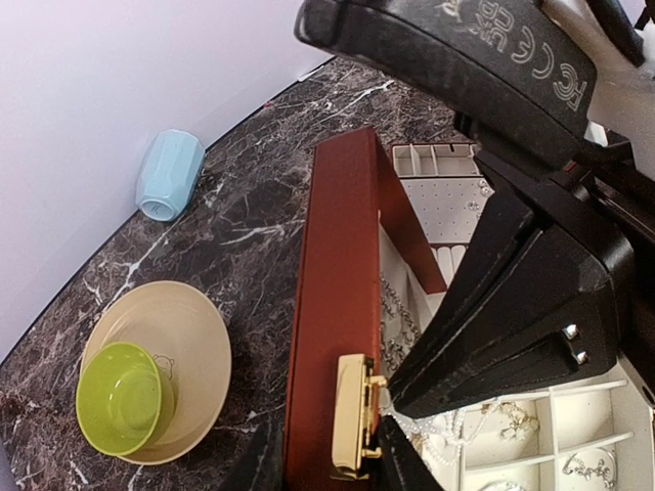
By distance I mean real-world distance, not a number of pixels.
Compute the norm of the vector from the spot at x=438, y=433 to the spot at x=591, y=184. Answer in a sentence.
The straight-line distance between the spot at x=438, y=433 and the spot at x=591, y=184 is 14.8 cm.

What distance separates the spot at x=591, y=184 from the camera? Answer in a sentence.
The range from the camera to the spot at x=591, y=184 is 7.8 cm.

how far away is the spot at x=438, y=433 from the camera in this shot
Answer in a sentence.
From the viewpoint of this photo, the spot at x=438, y=433 is 16.5 cm away.

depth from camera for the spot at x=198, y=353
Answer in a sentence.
The camera sees the spot at x=198, y=353 at a depth of 33.2 cm.

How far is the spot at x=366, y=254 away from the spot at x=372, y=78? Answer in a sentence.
The segment joining the spot at x=366, y=254 and the spot at x=372, y=78 has a length of 53.9 cm.

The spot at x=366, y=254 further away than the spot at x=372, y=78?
no

